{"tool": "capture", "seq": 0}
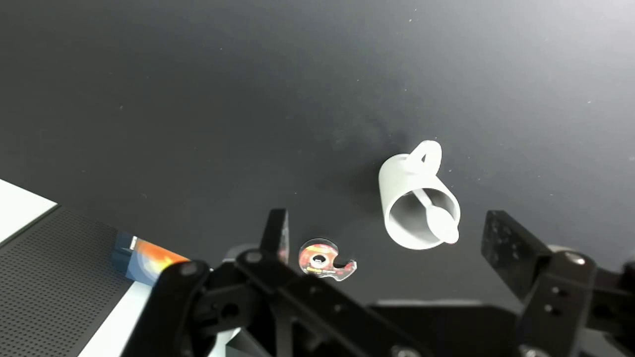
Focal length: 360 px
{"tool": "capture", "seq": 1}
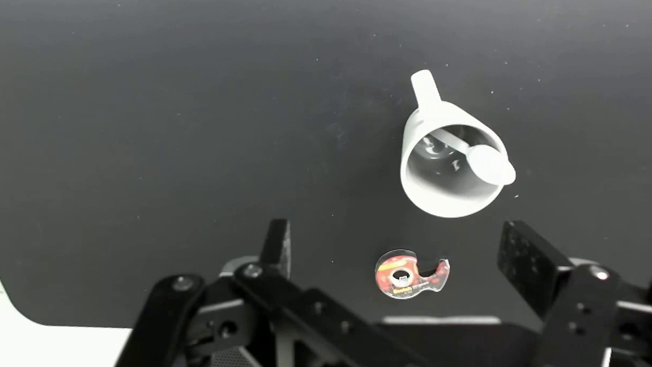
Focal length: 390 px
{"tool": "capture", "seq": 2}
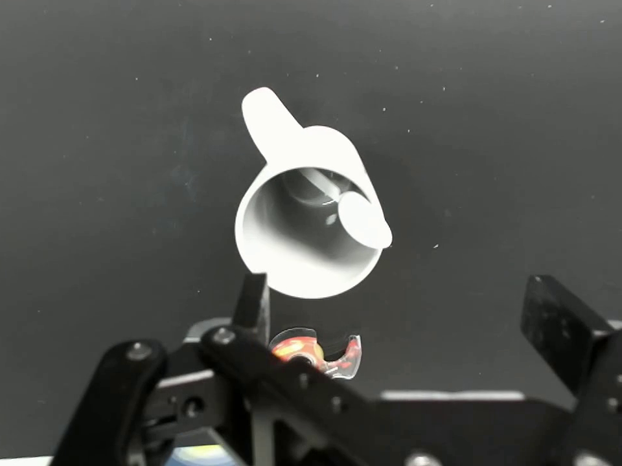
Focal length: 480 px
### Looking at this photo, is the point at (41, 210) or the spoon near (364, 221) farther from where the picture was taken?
Of the two, the point at (41, 210) and the spoon near (364, 221), the farther is the point at (41, 210).

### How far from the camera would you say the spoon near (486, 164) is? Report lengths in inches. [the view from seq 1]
Looking through the camera, the spoon near (486, 164) is about 13.0 inches away.

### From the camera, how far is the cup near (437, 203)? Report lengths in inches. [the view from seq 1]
The distance from the camera to the cup near (437, 203) is 13.9 inches.

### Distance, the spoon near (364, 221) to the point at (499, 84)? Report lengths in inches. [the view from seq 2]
The real-world distance between the spoon near (364, 221) and the point at (499, 84) is approximately 6.9 inches.

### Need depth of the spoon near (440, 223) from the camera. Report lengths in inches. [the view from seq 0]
The distance between the camera and the spoon near (440, 223) comes out to 17.1 inches.

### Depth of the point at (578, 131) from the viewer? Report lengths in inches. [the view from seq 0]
The point at (578, 131) sits 19.9 inches from the camera.

